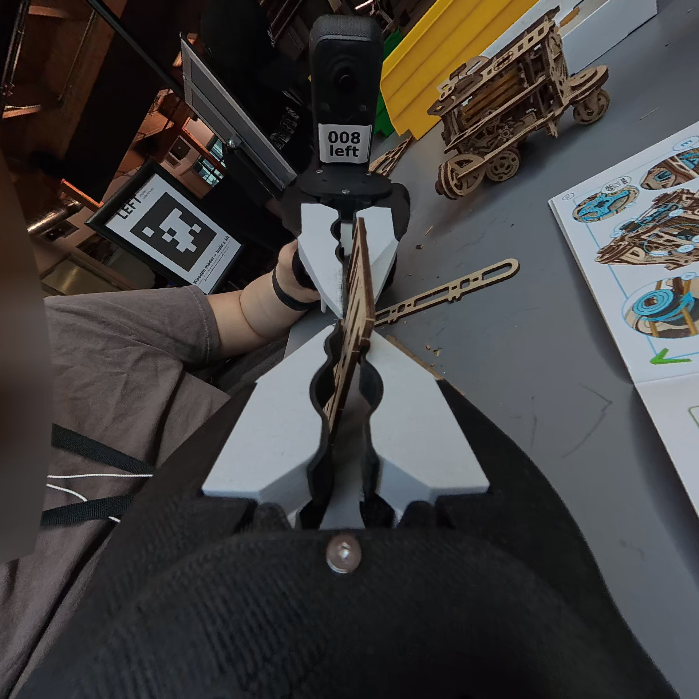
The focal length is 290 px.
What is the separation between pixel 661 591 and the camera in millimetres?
89

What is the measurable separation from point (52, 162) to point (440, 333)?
22.681 feet

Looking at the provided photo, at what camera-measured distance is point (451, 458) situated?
0.232 feet

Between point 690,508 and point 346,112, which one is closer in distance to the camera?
point 690,508

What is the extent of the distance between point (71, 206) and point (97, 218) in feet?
20.796

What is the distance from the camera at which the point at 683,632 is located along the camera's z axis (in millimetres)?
83

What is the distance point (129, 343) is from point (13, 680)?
28.3cm

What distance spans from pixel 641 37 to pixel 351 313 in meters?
0.354

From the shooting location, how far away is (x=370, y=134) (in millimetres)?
219

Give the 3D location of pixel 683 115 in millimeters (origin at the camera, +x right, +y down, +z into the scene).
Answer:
(199, -139, 175)

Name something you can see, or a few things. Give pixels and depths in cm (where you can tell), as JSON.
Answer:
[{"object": "long slotted wooden strip", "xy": [446, 293], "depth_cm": 23.4}, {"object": "grey table", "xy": [529, 378], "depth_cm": 15.2}, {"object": "thin wooden stick", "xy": [412, 357]}, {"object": "built wooden vehicle", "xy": [510, 125], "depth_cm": 23.2}]

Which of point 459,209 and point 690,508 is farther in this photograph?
point 459,209

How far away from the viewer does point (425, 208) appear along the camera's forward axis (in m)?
0.338

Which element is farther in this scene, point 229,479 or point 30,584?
point 30,584

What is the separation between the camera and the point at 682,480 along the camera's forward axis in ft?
0.301

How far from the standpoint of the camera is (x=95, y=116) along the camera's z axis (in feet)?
13.742

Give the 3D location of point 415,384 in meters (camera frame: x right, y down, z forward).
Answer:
(0.021, 0.011, 0.094)

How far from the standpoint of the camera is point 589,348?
14.0cm
